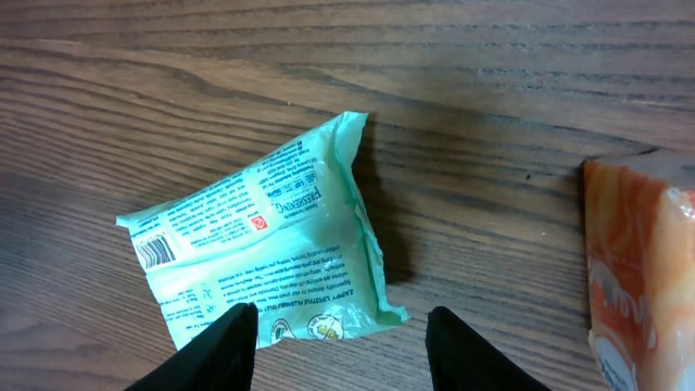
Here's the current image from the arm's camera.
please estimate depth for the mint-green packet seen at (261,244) 13.2 centimetres
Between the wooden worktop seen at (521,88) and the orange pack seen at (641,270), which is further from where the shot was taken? The wooden worktop
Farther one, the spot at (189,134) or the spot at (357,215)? The spot at (189,134)
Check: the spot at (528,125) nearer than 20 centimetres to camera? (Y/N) Y
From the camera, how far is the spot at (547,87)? 11.7 centimetres
